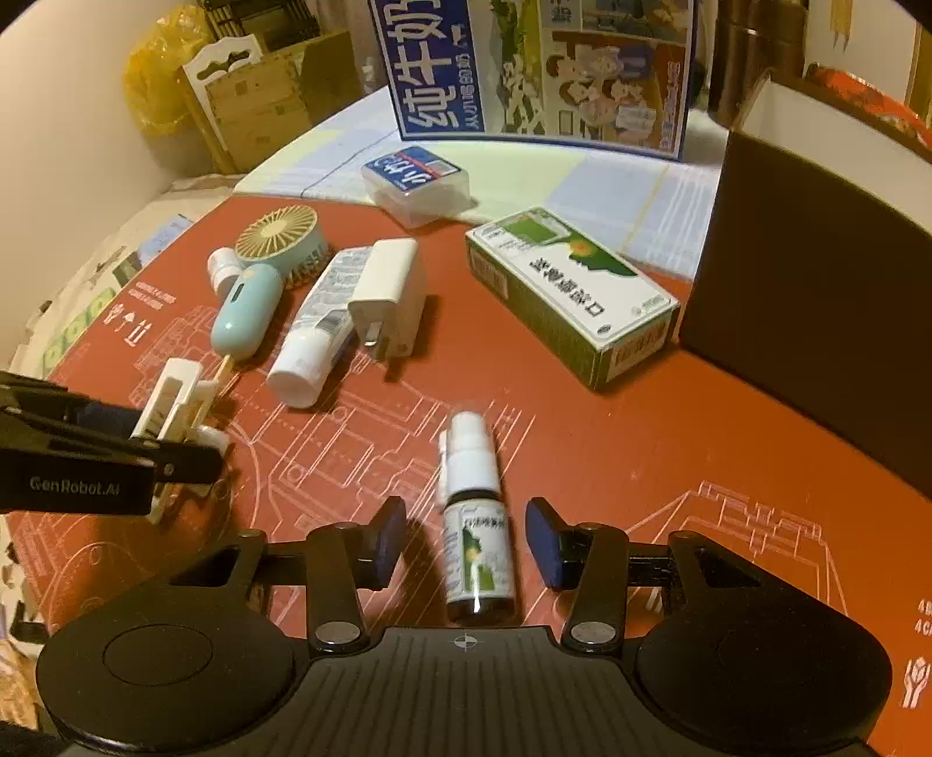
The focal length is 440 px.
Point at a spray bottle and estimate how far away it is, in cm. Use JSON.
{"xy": [475, 524], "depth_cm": 13.2}
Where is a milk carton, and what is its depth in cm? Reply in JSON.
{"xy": [542, 70], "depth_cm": 28.7}
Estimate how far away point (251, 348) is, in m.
0.23
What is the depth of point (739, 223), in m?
0.14
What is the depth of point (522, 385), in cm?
20.7
